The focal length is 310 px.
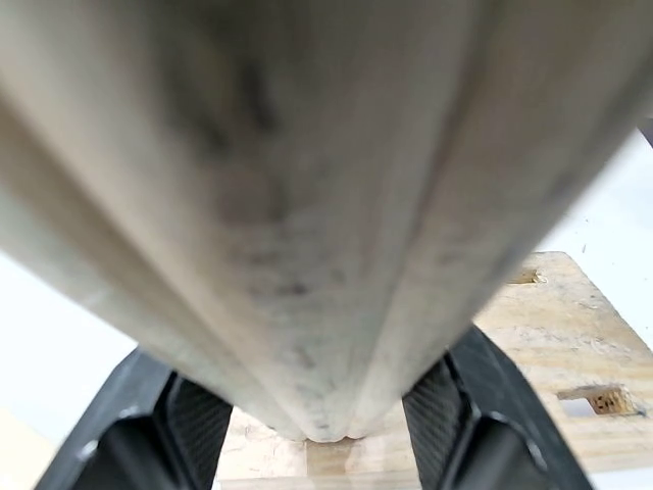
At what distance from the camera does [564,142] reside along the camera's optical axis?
0.032 m

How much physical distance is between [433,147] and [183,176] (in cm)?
2.6

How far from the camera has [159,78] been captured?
2.8 cm

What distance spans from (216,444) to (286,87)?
0.077 m

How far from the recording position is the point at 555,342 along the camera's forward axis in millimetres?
126

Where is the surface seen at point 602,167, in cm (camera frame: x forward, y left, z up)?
(3.5, -3.1, 1.1)

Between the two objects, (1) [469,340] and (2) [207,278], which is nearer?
(2) [207,278]

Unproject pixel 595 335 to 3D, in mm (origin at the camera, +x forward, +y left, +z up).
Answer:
(128, -112, -31)

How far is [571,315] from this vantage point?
135 mm

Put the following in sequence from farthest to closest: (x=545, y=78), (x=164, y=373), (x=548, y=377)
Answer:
1. (x=548, y=377)
2. (x=164, y=373)
3. (x=545, y=78)

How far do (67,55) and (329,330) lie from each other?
45 mm

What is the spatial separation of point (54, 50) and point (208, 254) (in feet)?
0.079

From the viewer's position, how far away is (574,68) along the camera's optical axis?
0.028 metres

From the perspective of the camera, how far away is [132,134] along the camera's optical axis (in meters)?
0.031

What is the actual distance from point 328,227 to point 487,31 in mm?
23

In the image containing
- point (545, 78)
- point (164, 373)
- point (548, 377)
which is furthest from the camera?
point (548, 377)

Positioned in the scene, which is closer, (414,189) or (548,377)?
(414,189)

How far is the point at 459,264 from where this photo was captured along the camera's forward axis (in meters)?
0.042

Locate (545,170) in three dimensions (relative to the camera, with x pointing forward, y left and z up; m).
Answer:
(0.033, -0.024, 0.010)

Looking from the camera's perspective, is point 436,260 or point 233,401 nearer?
point 436,260

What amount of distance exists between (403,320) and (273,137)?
0.113 feet

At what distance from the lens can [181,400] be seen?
0.197 feet

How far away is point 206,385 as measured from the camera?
2.63 inches
